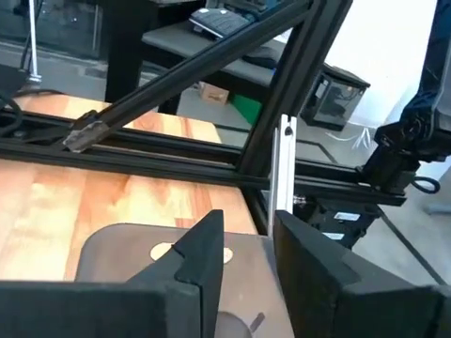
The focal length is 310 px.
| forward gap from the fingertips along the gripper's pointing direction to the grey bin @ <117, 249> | 48 mm. |
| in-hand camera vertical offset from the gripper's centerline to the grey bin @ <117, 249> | Down by 44 mm. |
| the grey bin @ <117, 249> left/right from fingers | Left by 66 mm. |
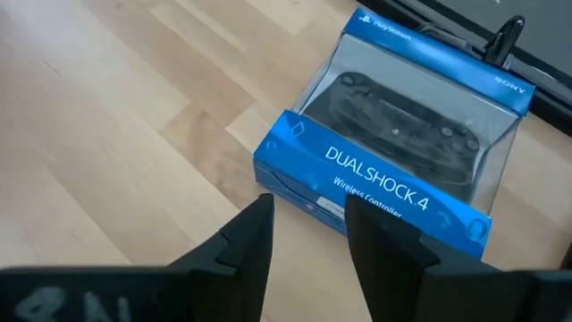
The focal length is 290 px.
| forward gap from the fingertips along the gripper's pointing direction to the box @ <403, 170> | 117 mm. |
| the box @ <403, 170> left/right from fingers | Right by 84 mm. |
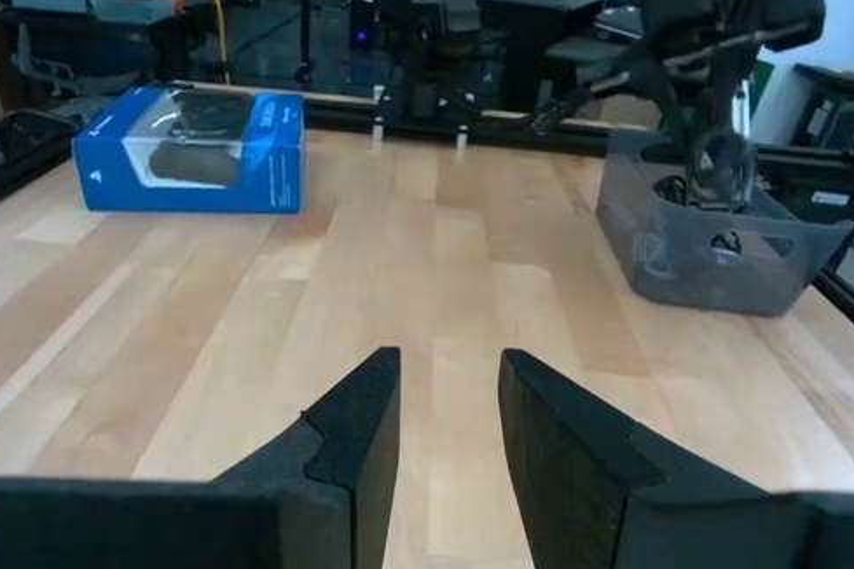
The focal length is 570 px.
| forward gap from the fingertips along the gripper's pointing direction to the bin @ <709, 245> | 291 mm. |
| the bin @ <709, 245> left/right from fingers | Right by 211 mm. |
